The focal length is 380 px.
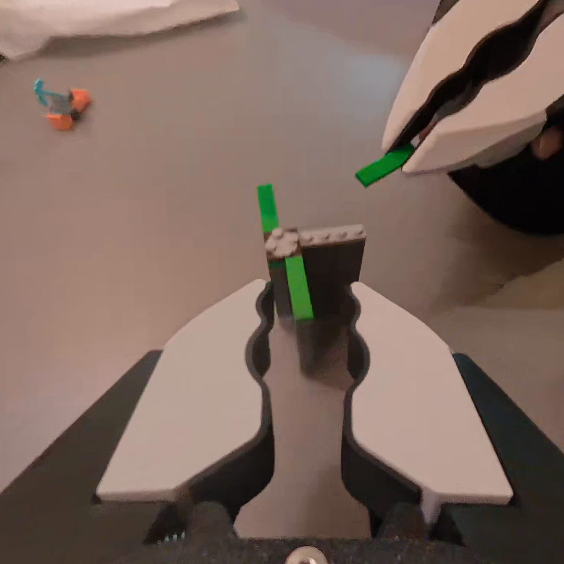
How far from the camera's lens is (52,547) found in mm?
54

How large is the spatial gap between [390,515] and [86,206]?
303 millimetres

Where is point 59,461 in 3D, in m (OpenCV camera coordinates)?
(-0.039, 0.032, 0.067)

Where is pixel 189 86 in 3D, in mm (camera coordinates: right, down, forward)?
(-83, -179, 376)

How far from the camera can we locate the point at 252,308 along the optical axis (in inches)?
4.32

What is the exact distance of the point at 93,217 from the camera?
0.952 feet

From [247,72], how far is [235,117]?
0.07 meters

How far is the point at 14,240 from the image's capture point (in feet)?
0.93

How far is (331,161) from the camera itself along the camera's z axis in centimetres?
30.7

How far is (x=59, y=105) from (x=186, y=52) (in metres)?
0.14

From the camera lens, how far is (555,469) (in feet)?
0.20

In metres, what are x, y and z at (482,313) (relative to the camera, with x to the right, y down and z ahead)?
(0.125, 0.020, 0.221)

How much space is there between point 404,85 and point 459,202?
0.430 feet

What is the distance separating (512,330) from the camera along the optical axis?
21.3 centimetres

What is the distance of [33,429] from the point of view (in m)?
0.21

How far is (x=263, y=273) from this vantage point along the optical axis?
25.1 cm

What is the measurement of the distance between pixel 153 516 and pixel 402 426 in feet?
0.15
